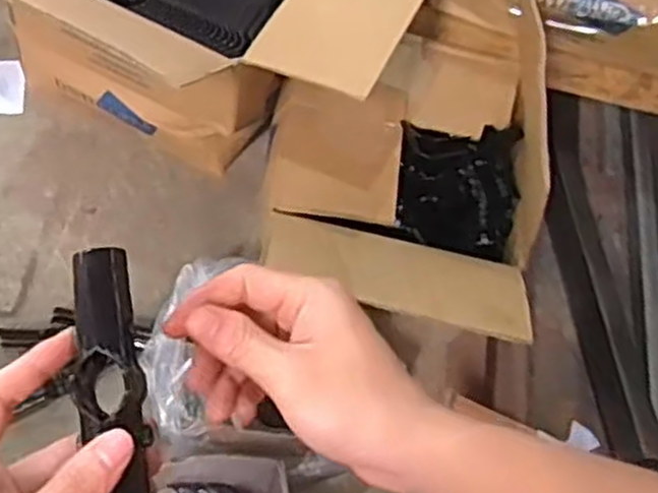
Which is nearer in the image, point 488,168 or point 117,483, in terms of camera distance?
point 117,483

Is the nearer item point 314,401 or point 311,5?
point 314,401

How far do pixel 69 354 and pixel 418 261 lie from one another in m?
0.506

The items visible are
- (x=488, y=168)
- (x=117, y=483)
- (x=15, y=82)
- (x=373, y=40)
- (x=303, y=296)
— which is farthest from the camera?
(x=15, y=82)

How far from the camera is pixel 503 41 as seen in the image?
40.17 inches

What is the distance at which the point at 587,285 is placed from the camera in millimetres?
1007

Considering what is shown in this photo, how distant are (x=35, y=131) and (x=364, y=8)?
48.0 centimetres

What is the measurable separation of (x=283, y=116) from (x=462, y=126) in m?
0.213

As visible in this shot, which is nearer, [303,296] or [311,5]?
[303,296]

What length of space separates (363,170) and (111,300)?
574 millimetres

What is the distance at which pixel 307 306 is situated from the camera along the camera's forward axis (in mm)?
397

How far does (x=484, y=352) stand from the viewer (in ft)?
3.144

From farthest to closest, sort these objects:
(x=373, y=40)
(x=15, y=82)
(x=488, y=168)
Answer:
(x=15, y=82)
(x=488, y=168)
(x=373, y=40)

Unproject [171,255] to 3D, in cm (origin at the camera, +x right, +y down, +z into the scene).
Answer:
(-19.5, 1.1, 99.7)

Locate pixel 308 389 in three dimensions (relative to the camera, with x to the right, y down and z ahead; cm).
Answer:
(-1.0, 6.6, 37.9)

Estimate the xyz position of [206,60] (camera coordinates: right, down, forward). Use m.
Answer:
(-0.120, -0.183, 0.793)

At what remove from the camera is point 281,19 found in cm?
85.9

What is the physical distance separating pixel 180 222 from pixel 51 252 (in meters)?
0.164

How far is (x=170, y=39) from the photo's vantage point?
78.0 cm

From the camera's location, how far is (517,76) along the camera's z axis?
3.378 feet

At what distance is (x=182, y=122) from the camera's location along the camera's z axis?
963 mm

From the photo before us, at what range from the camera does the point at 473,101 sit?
1.011 m

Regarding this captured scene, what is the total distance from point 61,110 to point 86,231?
8.00 inches
